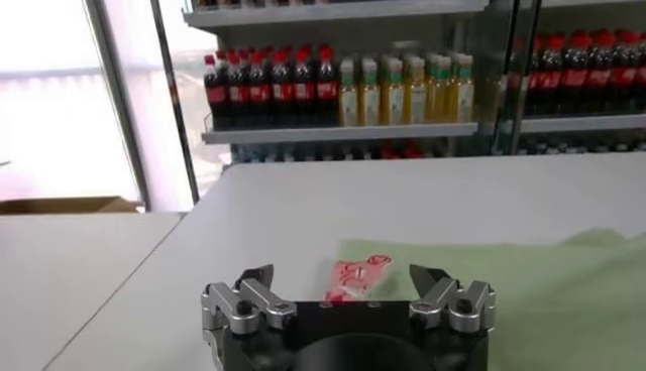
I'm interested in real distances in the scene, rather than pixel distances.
distance pixel <173, 122> and pixel <607, 16>
Tell me briefly.
Answer: Roughly 77 inches.
Now find how far pixel <552, 106> is from pixel <233, 140>. Tell me briefly.
Answer: About 41 inches apart.
How do pixel <607, 16> and pixel <124, 30> compare, which is closer to the camera? Answer in a sentence.
Answer: Pixel <607, 16> is closer to the camera.
distance from camera to pixel <233, 140>? Answer in a sentence.
Answer: Pixel <233, 140> sits about 43 inches away.
How much distance separates the camera from pixel <552, 106>? Answer in a sentence.
Answer: It's 41 inches away.
Tell me if pixel <624, 111> is nearer to the camera than 19 inches. Yes or no?
Answer: no
